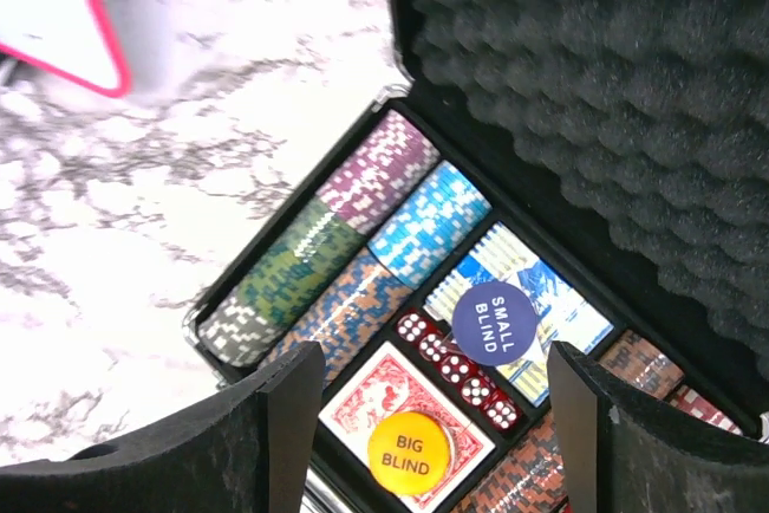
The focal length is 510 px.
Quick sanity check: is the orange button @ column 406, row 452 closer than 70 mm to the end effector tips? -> nope
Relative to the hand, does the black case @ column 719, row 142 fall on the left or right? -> right
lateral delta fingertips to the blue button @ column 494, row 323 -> 27 mm right
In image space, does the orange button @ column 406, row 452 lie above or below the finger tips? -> below
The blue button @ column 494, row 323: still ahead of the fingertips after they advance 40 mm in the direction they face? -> yep
